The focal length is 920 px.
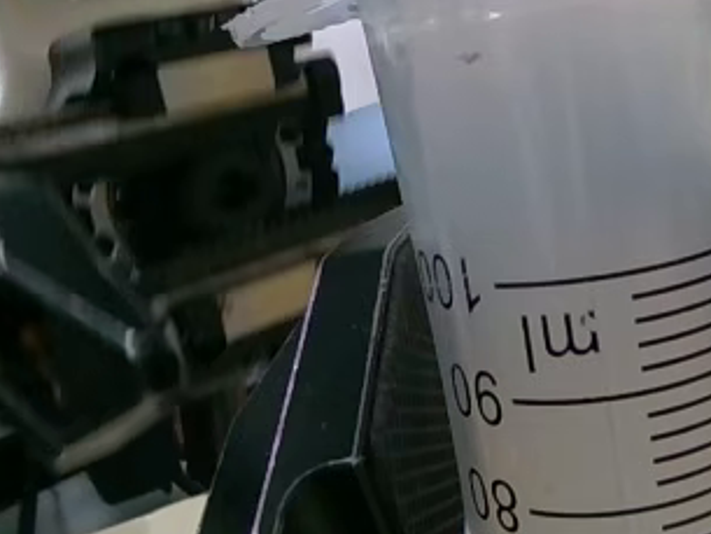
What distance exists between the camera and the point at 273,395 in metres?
0.075

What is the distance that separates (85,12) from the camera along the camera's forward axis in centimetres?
14.9

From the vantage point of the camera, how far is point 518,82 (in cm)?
7.4

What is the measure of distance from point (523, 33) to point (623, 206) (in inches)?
0.65

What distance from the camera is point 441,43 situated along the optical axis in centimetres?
7.6

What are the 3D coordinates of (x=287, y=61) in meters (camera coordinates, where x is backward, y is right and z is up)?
(-0.143, -0.010, 0.032)

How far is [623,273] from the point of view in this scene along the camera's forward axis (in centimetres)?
7.5

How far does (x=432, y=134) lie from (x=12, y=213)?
0.068 metres

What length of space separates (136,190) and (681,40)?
83 mm

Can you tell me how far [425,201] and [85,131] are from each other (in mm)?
67

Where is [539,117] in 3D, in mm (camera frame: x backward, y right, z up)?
(-74, 15, 12)

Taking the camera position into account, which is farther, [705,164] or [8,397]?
[8,397]

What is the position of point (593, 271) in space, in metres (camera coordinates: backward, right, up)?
(-0.075, 0.020, 0.000)

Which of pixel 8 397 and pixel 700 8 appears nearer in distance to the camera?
pixel 700 8

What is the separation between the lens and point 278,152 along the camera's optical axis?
5.67 inches

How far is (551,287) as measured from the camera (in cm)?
7.6

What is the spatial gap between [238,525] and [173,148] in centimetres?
7.9

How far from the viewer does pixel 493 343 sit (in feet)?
0.265

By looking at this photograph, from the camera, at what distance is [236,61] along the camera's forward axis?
141 millimetres

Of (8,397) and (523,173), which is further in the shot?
(8,397)
